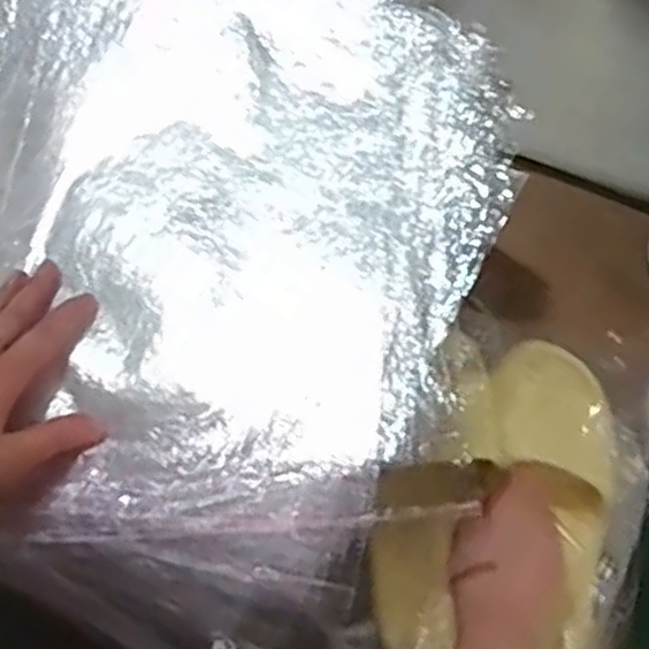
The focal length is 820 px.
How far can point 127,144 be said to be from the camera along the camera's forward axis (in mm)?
599

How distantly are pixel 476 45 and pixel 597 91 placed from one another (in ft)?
1.366

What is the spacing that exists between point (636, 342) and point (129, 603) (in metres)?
0.446

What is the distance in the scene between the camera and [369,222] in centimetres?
57.0

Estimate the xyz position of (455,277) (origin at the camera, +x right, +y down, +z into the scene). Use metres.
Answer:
(0.089, -0.032, 0.557)

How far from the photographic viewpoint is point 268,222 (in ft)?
1.890

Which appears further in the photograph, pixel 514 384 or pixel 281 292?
pixel 514 384

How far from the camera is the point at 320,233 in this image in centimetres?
56.9

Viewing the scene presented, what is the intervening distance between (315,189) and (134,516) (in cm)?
24.8

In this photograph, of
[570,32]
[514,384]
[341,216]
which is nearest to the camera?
[341,216]

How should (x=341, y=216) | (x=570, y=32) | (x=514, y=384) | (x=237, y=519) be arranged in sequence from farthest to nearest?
(x=570, y=32) > (x=514, y=384) > (x=341, y=216) > (x=237, y=519)

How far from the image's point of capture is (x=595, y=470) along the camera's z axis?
0.654 meters

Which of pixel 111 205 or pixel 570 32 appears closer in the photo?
pixel 111 205

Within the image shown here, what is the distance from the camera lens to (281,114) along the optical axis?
60.9cm

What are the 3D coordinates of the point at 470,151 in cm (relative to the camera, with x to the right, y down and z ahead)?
(10.7, -12.7, 59.1)

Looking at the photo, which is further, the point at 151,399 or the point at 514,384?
the point at 514,384

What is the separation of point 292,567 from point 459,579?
134 millimetres

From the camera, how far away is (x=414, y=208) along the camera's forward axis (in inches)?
22.56

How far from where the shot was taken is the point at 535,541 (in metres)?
0.609

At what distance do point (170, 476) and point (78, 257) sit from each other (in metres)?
0.169

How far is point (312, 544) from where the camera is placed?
1.653 feet

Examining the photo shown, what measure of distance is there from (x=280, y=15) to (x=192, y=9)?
0.070 m

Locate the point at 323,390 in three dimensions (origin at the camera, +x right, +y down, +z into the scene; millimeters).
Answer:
(0, 40, 519)
